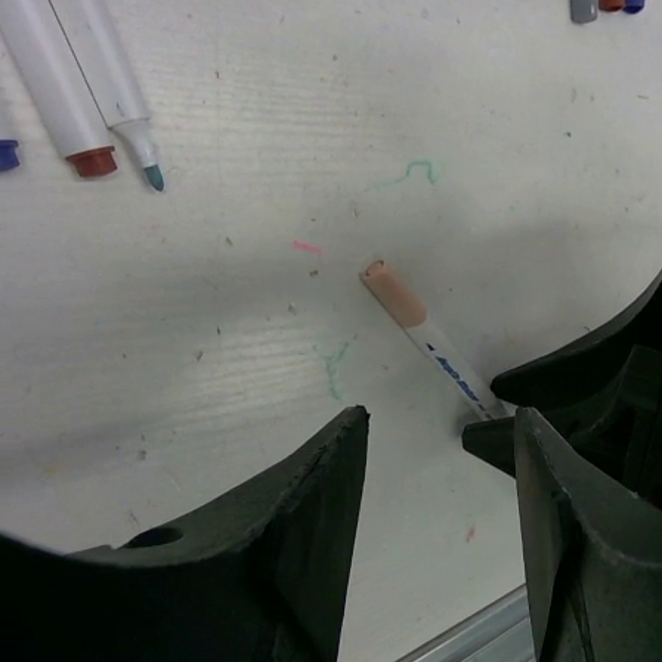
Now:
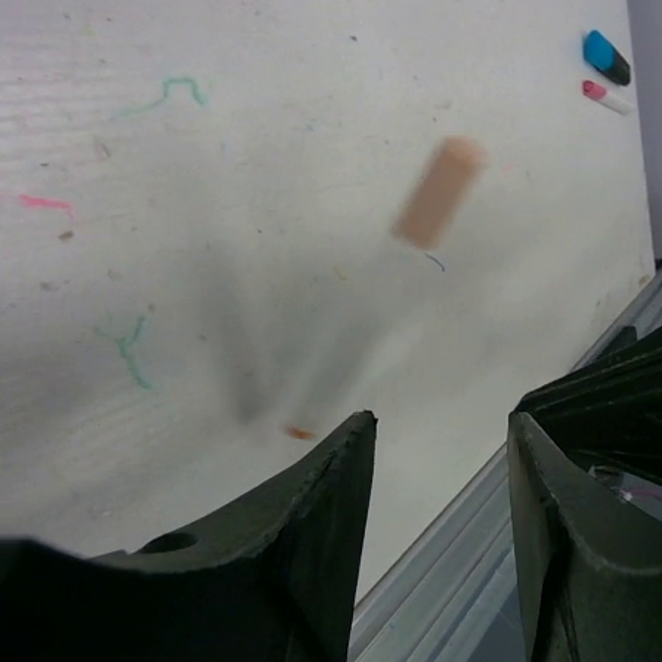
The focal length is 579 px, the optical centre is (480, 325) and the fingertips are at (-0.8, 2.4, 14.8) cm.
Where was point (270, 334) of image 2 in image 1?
[436, 375]
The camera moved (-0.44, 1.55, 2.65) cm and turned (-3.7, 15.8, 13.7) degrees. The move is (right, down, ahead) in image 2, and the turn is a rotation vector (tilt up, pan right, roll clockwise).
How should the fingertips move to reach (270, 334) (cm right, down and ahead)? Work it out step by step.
Match in image 1: (436, 375)
Lens distortion: small
Without the rotation = (436, 375) rotated by (3.7, -15.8, -13.7) degrees = (279, 369)
Shift in y = 369 - 334 = 35 px
Pixels from centre = 369 - 325 = 44 px
Depth = (focal length × move down - pixels from centre × move ahead) / shift = (579 × 1.55 - 44 × 2.65) / 35 = (897.45 - 116.6) / 35 = 780.85 / 35 = 22.3 cm
Right of the camera = (x - centre x) × depth / focal length = (270 - 480) × 22.3 / 579 = -8.1 cm
Down from the camera = (y - centre y) × depth / focal length = (334 - 325) × 22.3 / 579 = 0.3 cm
From the fingertips = (right, down, depth) - fingertips = (-8.1, 0.3, 22.3) - (-0.8, 2.4, 14.8) = (-7.3, -2.1, 7.5) cm
Is that point where the fingertips would close? no
